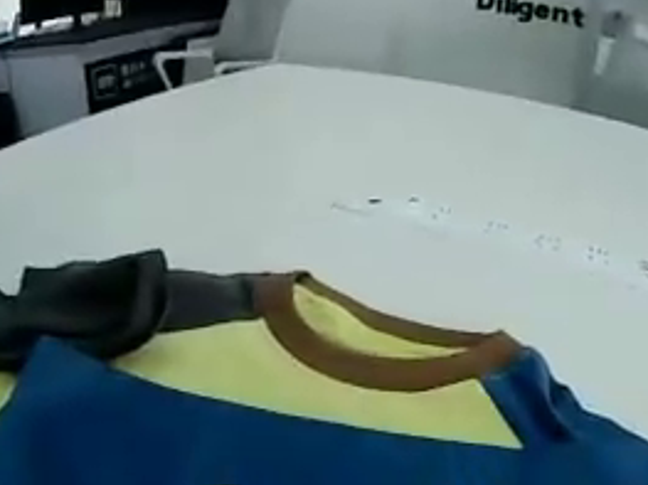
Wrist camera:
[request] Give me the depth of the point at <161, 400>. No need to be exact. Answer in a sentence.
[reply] I'd say 218 millimeters.
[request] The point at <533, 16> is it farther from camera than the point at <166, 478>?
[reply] yes
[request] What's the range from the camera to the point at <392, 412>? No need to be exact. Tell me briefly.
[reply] 219 millimeters from the camera.
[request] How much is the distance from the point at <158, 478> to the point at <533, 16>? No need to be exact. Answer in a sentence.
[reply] It's about 2586 millimeters.
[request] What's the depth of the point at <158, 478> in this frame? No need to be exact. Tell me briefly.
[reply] Depth: 180 millimeters.
